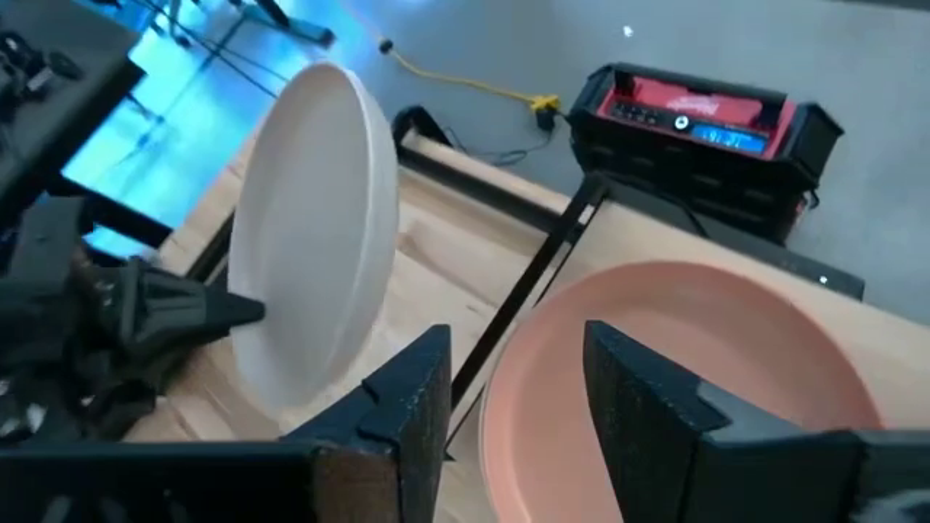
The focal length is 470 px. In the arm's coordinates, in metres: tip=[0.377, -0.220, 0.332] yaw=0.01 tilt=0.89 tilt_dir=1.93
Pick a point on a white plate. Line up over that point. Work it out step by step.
White plate: pixel (314, 227)
Going straight down, the gripper lands at: (621, 434)
Offset right in the picture ≈ -0.150 m
Offset up in the picture ≈ 0.113 m
Picture right, in the arm's axes = (cos(yaw), sin(yaw)) = (cos(0.01), sin(0.01)) = (1.000, 0.010)
Picture up, in the arm's axes = (-sin(yaw), cos(yaw)) = (-0.010, 1.000)
Move = offset right × picture right + offset up × picture up = -0.150 × (1.000, 0.010) + 0.113 × (-0.010, 1.000) = (-0.151, 0.112) m
New position = tip + move = (0.377, -0.220) + (-0.151, 0.112) = (0.226, -0.108) m
Distance to move = √((-0.151)² + 0.112²) = 0.188 m
Lined up already (within 0.02 m)? 0.188 ≥ 0.02, so no
